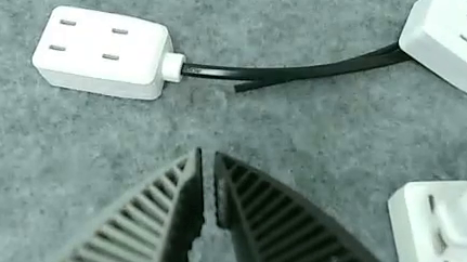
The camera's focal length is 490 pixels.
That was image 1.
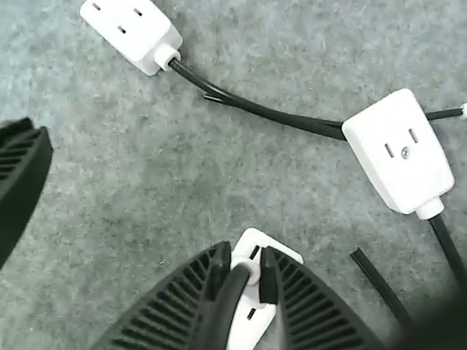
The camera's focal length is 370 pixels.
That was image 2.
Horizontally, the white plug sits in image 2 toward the right.
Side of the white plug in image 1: left.
